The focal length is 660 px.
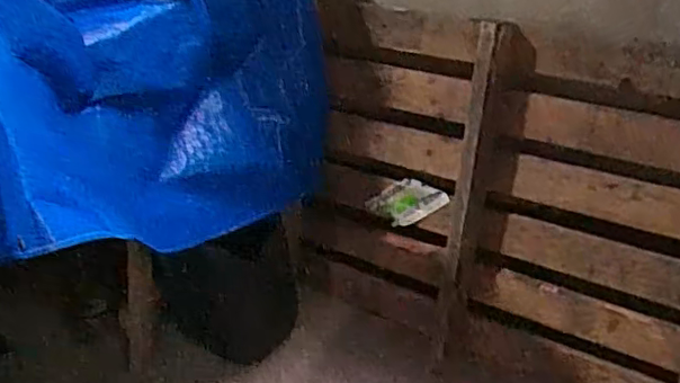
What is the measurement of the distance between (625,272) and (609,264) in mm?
31

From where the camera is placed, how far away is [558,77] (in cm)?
119.1

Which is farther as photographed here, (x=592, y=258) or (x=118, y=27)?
(x=592, y=258)

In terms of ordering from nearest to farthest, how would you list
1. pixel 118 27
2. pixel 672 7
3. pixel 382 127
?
1. pixel 118 27
2. pixel 672 7
3. pixel 382 127

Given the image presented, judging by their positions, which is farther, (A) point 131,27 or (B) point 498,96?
(B) point 498,96

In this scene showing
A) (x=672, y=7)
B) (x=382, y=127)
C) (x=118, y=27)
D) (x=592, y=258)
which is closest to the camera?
(x=118, y=27)

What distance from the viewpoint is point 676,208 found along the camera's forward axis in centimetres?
115.2

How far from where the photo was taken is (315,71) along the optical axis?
1385 millimetres

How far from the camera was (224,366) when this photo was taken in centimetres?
146.1

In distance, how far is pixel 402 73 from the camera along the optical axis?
1348mm

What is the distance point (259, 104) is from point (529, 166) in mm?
541

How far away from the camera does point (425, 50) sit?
1.288m

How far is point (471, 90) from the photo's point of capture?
4.206ft

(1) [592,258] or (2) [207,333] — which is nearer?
(1) [592,258]

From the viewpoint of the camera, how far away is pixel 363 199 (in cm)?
147.9

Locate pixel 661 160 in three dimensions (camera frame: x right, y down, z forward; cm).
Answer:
(56.2, -5.4, 115.4)

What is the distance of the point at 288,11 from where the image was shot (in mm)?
1217

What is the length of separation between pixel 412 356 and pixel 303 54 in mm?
694

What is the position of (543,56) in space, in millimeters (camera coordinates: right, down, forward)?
(371, -246, 1206)

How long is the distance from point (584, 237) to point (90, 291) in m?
1.040

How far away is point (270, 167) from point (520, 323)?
61.3 centimetres

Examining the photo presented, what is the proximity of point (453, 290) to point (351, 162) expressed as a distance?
1.169 ft

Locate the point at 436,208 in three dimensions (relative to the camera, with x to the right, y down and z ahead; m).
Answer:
(0.203, 0.037, 1.395)
